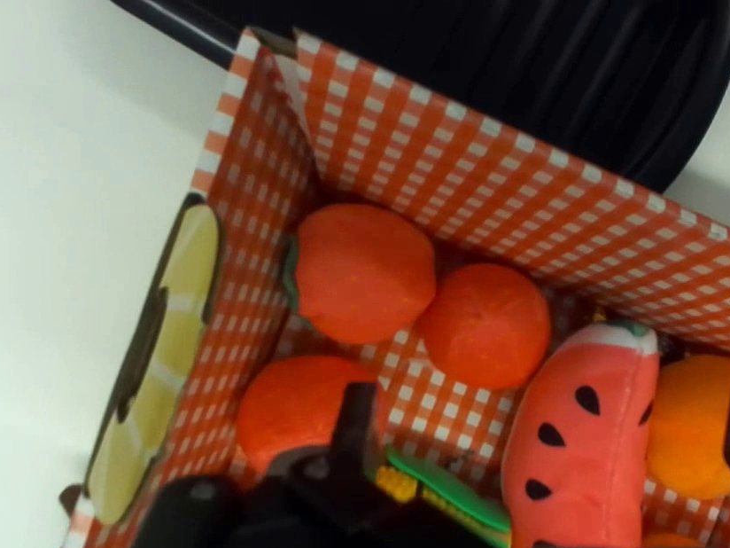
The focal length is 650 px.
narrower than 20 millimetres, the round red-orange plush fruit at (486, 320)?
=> no
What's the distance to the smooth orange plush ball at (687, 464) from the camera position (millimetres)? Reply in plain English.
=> Its depth is about 254 millimetres.
